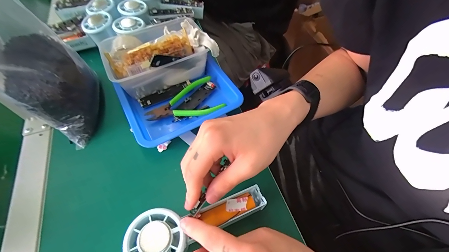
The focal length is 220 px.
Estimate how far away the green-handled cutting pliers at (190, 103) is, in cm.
35.0
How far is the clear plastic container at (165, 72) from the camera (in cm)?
37.4
